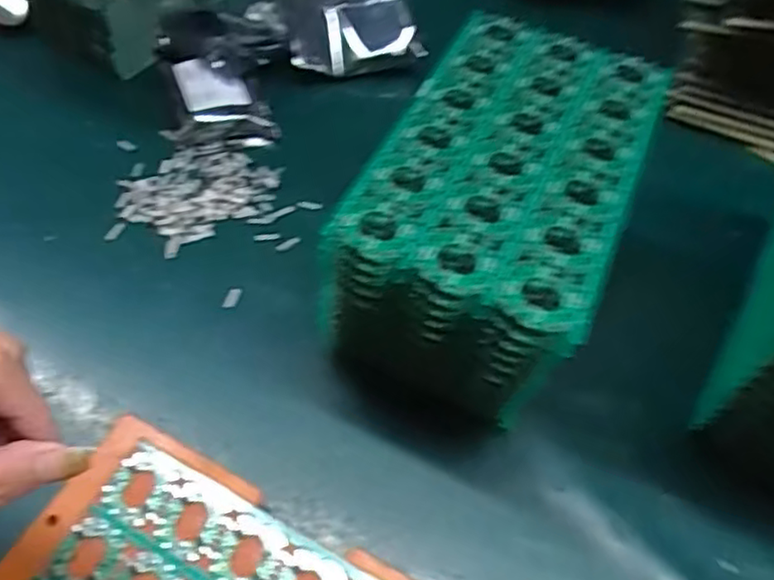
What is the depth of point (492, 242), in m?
0.333
